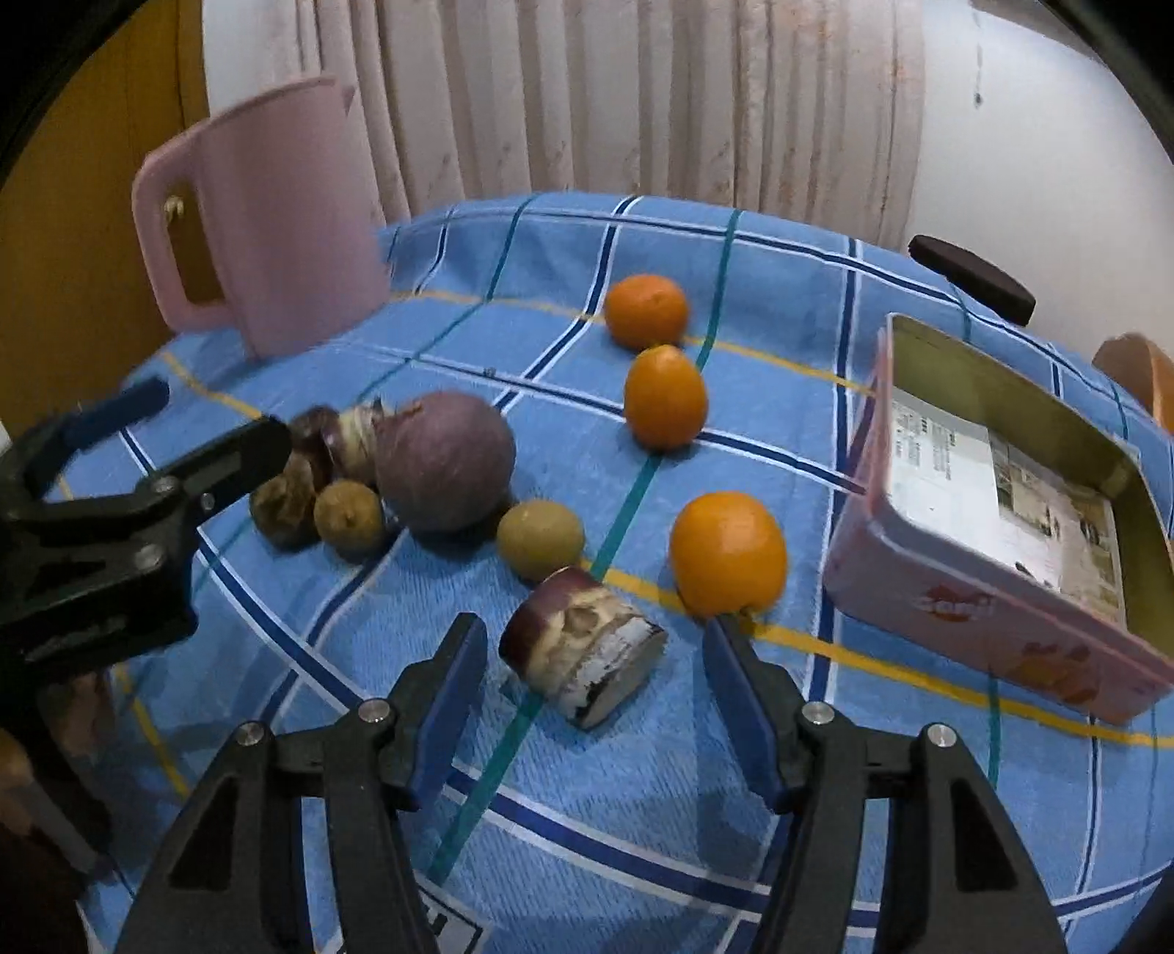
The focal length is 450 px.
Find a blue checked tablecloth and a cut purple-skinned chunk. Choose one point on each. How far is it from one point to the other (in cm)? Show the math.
Blue checked tablecloth: at (734, 808), depth ~ 9.3 cm
Cut purple-skinned chunk: at (584, 655), depth ~ 9.2 cm
Gap across the image ~ 6.0 cm
Depth gap = 9.3 - 9.2 = 0.1 cm
Total distance = sqrt(gap across the image**2 + depth gap**2) = sqrt(6.0**2 + 0.1**2) = 6.0 cm
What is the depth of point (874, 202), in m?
1.32
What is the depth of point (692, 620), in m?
0.13
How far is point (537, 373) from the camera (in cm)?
22.1
